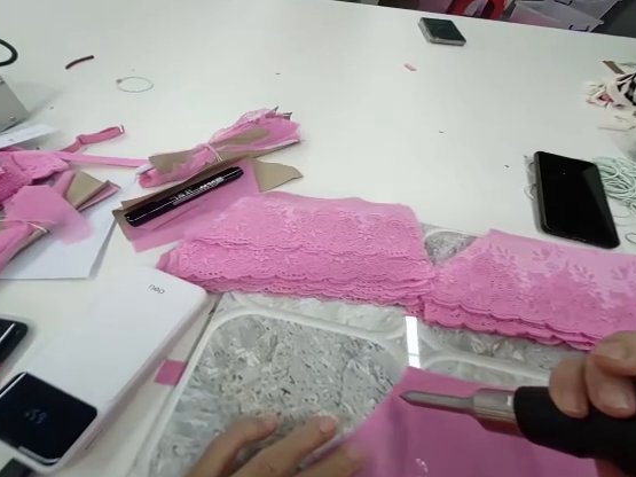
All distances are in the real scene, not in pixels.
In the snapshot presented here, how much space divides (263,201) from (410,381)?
0.216 metres

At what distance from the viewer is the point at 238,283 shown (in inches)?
11.52

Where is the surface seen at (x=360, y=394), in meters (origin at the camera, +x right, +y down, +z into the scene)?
(0.027, 0.135, 0.271)

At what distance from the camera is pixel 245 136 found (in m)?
0.379

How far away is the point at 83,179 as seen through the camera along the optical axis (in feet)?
1.094

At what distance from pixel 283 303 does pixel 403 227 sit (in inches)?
5.42

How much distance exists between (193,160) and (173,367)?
0.240 m

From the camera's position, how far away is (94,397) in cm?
22.6

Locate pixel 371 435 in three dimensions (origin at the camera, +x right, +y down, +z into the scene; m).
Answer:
(0.031, 0.158, 0.258)

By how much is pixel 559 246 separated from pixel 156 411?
0.366 metres

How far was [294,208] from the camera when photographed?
32.8 cm

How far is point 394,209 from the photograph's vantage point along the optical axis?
1.150ft

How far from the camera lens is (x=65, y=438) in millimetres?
216

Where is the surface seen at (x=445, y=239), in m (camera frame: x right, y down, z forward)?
(0.124, -0.002, 0.369)

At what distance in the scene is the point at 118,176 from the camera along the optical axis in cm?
36.1

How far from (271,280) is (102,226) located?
172 mm

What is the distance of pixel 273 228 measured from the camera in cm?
31.1
